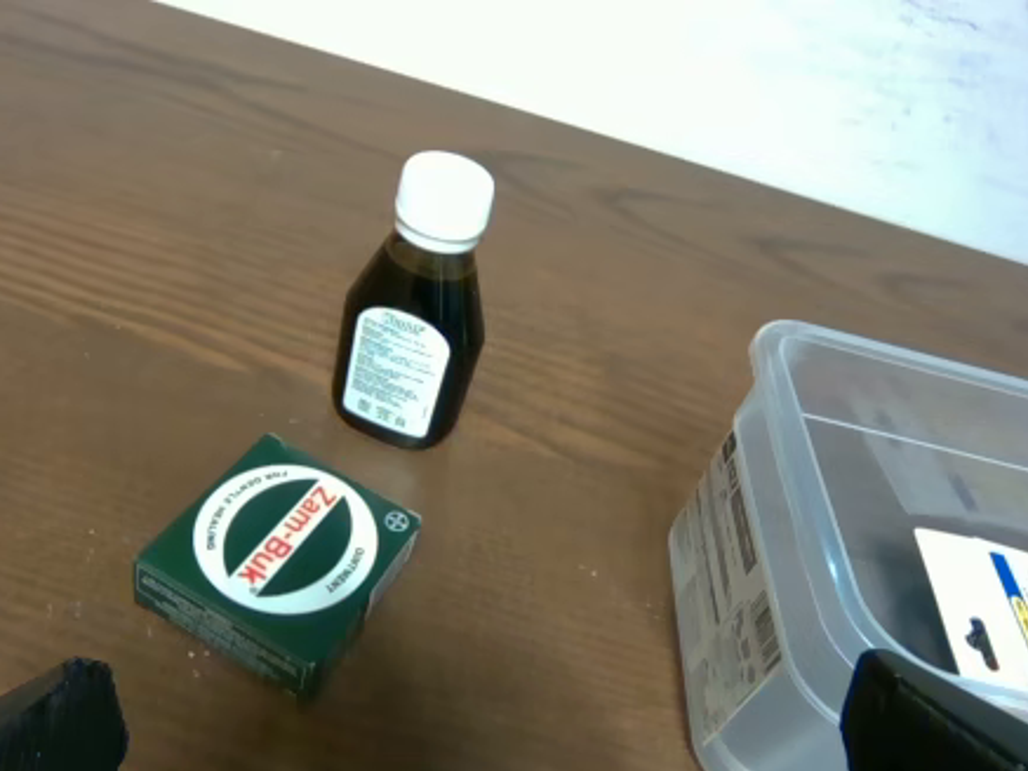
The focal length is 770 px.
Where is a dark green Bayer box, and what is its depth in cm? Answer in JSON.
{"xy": [266, 567], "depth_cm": 23.0}
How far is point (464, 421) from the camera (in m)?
0.33
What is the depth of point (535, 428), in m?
0.34
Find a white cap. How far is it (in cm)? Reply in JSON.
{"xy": [445, 191], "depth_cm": 24.2}
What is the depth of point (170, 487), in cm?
27.1
